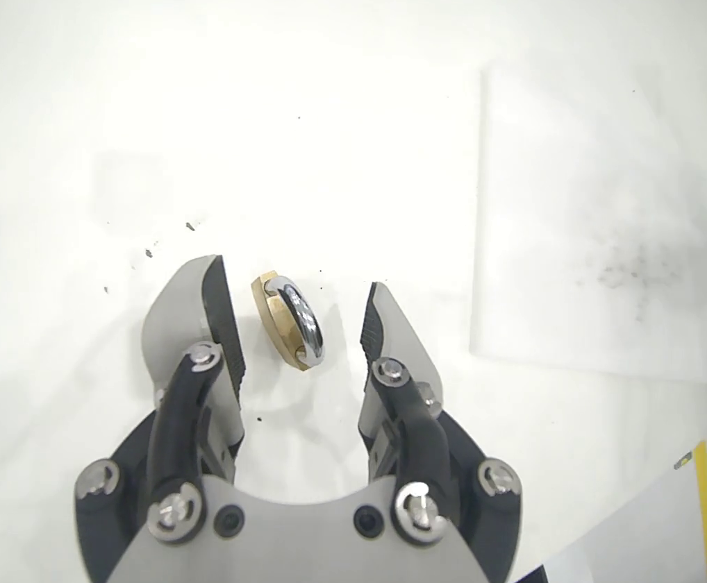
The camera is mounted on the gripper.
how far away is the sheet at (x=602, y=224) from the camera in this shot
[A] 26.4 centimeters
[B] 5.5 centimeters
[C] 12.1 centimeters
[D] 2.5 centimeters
[A] 26.4 centimeters
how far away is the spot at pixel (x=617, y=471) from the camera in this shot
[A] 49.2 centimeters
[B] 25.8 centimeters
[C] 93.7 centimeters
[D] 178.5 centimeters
[B] 25.8 centimeters
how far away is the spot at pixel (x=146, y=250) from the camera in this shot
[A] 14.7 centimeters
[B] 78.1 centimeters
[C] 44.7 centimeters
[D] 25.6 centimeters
[A] 14.7 centimeters
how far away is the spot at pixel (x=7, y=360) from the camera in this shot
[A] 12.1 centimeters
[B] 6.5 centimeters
[A] 12.1 centimeters
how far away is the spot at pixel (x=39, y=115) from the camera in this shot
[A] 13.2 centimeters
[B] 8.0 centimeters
[A] 13.2 centimeters
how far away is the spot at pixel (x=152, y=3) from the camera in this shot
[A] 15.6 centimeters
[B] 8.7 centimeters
[A] 15.6 centimeters
